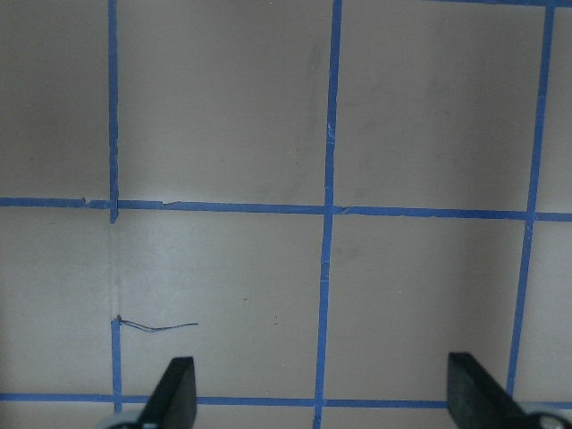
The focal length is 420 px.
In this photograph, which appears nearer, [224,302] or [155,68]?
[155,68]

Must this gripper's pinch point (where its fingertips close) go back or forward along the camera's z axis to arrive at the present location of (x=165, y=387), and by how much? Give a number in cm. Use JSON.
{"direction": "back", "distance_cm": 3.7}

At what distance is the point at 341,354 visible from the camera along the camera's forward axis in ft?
1.661

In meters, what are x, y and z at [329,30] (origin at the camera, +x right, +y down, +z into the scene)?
(0.045, -0.201, 0.456)

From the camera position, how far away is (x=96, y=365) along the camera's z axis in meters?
0.501

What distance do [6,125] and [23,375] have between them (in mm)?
298

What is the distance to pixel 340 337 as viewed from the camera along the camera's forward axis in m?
0.503

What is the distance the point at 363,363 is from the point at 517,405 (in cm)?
42.0

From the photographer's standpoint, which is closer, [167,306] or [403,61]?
[403,61]

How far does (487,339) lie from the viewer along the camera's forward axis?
508 mm

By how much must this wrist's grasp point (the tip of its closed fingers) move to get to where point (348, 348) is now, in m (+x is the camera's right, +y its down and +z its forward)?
(0.061, 0.105, 0.345)

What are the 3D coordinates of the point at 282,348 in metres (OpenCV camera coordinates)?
(-0.006, 0.162, 0.504)

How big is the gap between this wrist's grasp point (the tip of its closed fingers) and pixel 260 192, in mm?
331

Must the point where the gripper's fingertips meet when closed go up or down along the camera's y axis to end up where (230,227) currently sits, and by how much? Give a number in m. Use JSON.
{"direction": "up", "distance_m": 0.043}

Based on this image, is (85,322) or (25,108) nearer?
(25,108)

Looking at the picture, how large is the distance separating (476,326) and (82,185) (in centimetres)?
49.4

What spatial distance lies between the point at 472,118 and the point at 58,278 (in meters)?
0.513

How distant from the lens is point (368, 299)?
0.498 metres

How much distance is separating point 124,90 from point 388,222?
333 millimetres

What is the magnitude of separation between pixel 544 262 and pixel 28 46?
64.0 cm

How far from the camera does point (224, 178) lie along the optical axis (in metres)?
0.475

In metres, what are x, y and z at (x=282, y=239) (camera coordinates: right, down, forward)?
(-0.006, 0.029, 0.486)

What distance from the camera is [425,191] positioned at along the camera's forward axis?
0.482m

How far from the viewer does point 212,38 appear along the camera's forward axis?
45.4cm

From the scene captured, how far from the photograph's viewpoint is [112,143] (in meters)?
0.467
